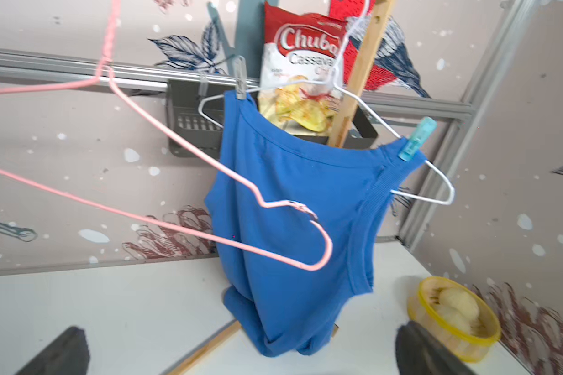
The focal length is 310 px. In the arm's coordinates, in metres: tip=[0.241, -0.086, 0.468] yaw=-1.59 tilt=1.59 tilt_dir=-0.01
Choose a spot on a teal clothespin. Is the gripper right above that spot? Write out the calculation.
Teal clothespin: at (425, 127)
Going straight down, the gripper lands: below the picture
Offset right in the picture ≈ 0.237 m
Offset up in the picture ≈ 0.299 m
Picture right, in the arm's axes = (cos(yaw), sin(yaw)) = (cos(-1.59), sin(-1.59)) = (-0.019, -1.000)
Picture up, in the arm's axes = (-sin(yaw), cos(yaw)) = (1.000, -0.019)
Move = offset right × picture right + offset up × picture up = 0.237 × (-0.019, -1.000) + 0.299 × (1.000, -0.019) = (0.294, -0.243) m
Target = tip + move = (0.241, -0.086) + (0.294, -0.243) = (0.535, -0.329) m
Distance to move = √(0.294² + (-0.243)²) = 0.381 m
Lined up (within 0.02 m)? 0.381 ≥ 0.02, so no
